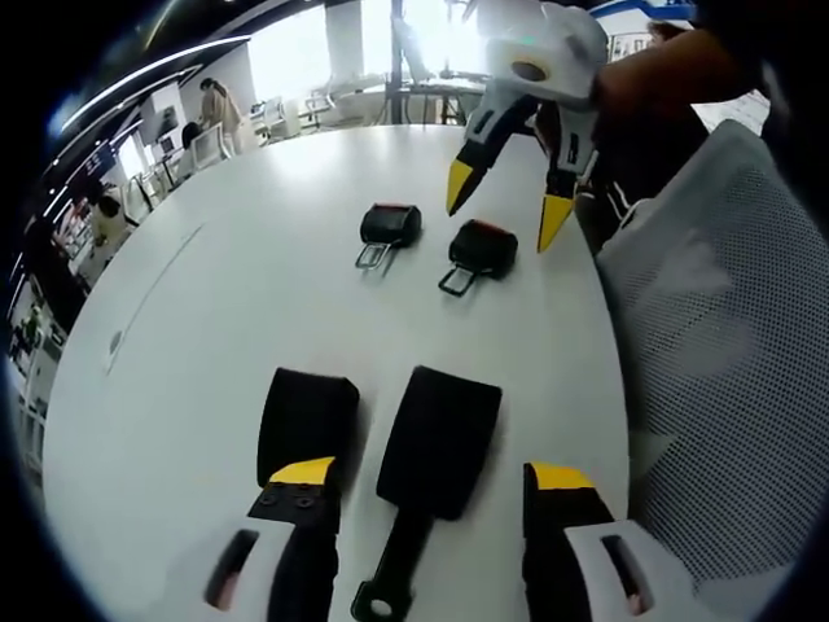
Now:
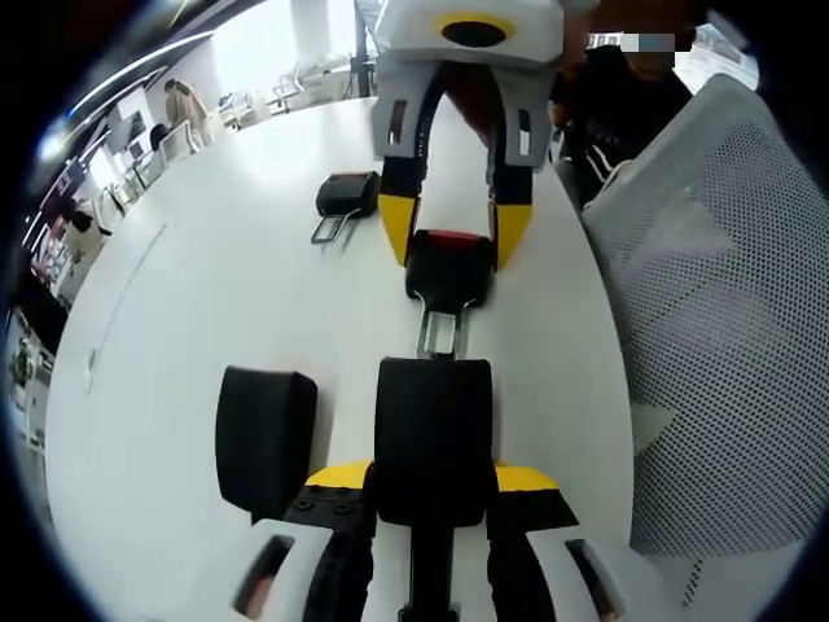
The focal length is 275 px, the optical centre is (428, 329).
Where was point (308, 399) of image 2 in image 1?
[353, 403]
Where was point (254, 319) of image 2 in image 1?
[297, 328]
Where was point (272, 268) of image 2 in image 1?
[315, 284]
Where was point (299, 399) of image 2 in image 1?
[346, 402]
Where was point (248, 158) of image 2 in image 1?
[285, 172]
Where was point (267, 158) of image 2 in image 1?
[305, 175]
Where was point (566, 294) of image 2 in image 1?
[580, 327]
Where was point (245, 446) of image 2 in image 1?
[290, 440]
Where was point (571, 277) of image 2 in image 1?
[585, 312]
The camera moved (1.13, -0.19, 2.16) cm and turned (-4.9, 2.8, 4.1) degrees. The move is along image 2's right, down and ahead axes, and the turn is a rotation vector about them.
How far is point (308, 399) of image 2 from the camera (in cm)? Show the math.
Match in image 1: (353, 403)
Lens distortion: too large to triangulate
Depth ≈ 11.6 cm
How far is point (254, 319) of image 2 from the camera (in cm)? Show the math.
Match in image 1: (297, 328)
Lens distortion: too large to triangulate
Depth ≈ 15.6 cm
